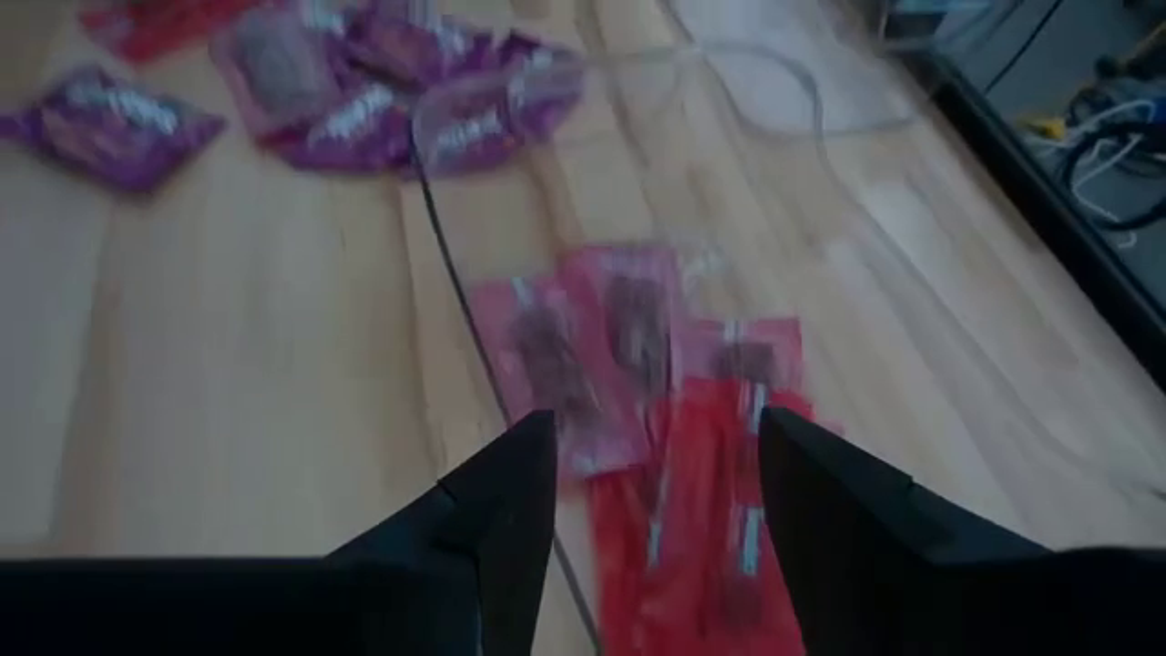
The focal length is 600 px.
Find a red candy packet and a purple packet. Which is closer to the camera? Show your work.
Red candy packet: pixel (556, 374), depth ~ 27.0 cm
Purple packet: pixel (119, 130), depth ~ 30.2 cm
Compare the depths: 27.0 < 30.2
Closer to the camera: red candy packet
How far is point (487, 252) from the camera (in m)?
0.308
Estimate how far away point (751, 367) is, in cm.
27.4
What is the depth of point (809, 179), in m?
0.373
